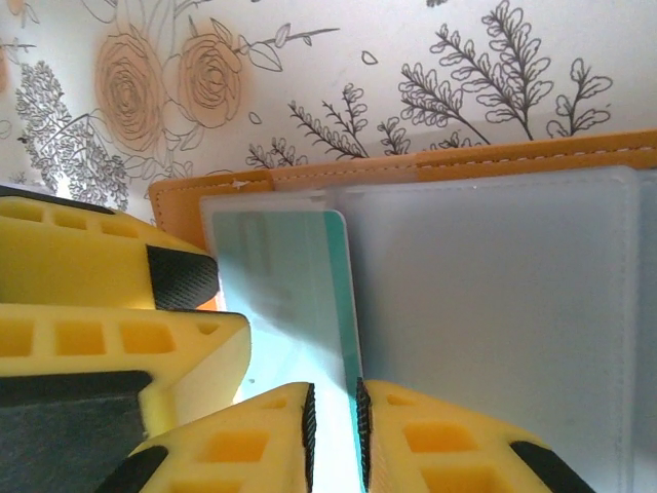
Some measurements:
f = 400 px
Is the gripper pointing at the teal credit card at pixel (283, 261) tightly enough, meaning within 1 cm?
No
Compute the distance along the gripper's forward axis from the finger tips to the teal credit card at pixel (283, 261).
0.9 in
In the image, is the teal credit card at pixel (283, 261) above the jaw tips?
Yes
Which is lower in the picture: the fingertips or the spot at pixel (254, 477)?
The spot at pixel (254, 477)
